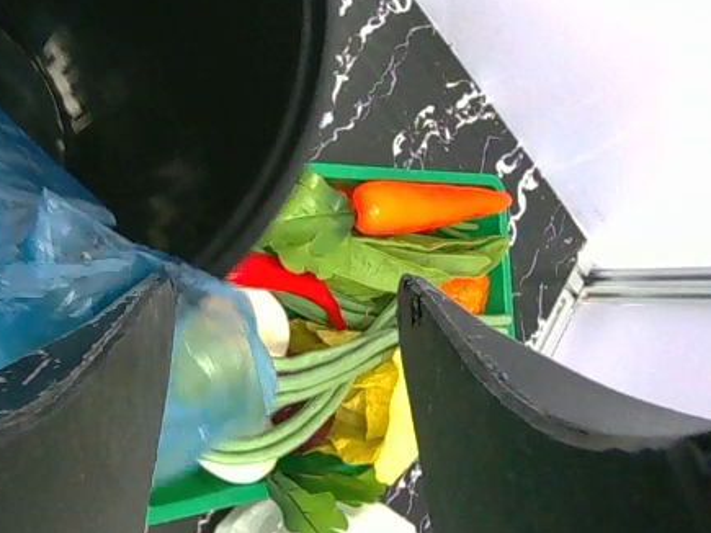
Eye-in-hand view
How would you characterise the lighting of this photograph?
The scene is brightly lit, with the white surface at the upper right appearing especially bright.
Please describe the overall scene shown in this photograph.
A gripper is positioned above a green tray holding an assortment of vegetable-like items, including long green bean-like strands, leafy greens, and orange, red and yellow pieces. Translucent blue plastic lies on the left beneath a large, dark, rounded object. The tray rests on a black surface with white marble-like veining, beside a plain white surface.
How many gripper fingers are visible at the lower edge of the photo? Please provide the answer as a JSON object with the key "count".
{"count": 2}
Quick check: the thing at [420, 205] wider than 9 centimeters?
no
